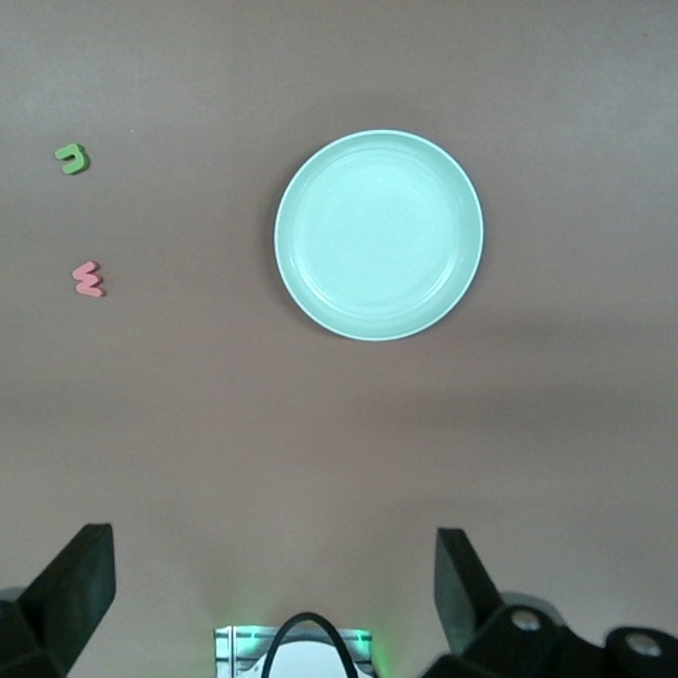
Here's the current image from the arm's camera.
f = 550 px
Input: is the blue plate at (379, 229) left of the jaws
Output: no
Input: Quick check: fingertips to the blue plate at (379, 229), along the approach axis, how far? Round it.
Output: ~15 inches
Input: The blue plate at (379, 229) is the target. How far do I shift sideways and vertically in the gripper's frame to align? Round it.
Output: right by 3 inches; up by 5 inches
